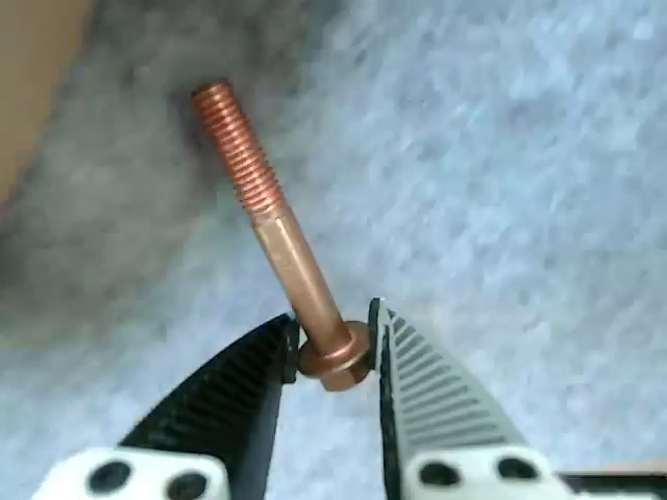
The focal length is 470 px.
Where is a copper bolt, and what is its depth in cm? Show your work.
Location: (282, 234)
Opposite edges: (224, 82), (348, 387)
Size in the image = √((348 - 224)² + (387 - 82)²) = 329 px
Actual size ≈ 7.5 cm
Depth = focal length · actual size / size in the image = 470 · 7.5 / 329 = 10.7 cm
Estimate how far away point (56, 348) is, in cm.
13.7
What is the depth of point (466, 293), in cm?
13.6
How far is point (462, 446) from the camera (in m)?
0.08
